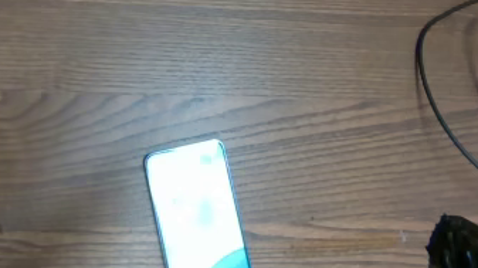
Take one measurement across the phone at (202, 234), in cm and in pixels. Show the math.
Actual size ≈ 7.3 cm
Endpoints: (162, 243), (240, 226)
Apparent size = √((240 − 162)² + (243 − 226)²) = 80 px
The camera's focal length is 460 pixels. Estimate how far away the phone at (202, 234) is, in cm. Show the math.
Depth = focal length × actual size / apparent size = 460 × 7.3 / 80 = 42.0 cm
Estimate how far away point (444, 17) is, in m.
0.520
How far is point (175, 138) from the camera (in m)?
0.438
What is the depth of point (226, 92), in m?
0.456
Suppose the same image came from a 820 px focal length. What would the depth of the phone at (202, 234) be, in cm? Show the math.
Depth = focal length × actual size / apparent size = 820 × 7.3 / 80 = 74.8 cm
